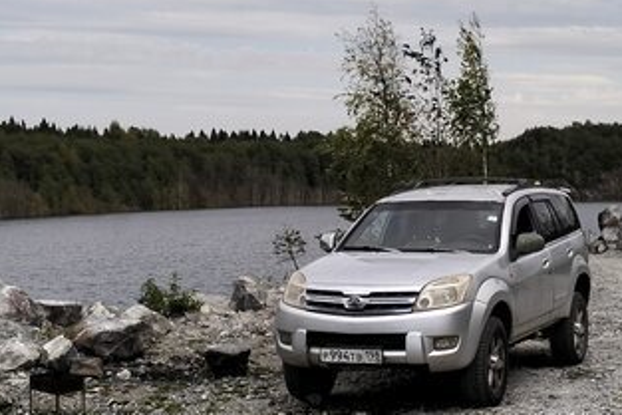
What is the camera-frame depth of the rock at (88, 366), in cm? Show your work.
Opposite edges: (70, 366), (103, 367)
Real span across the view: about 33.2 cm
Span in the image = sqrt((103 - 70)^2 + (367 - 366)^2) = 33 px
Focal length: about 1200 px
Depth = focal length * real span / span in the image = 1200 * 33.2 / 33 = 1207.3 cm
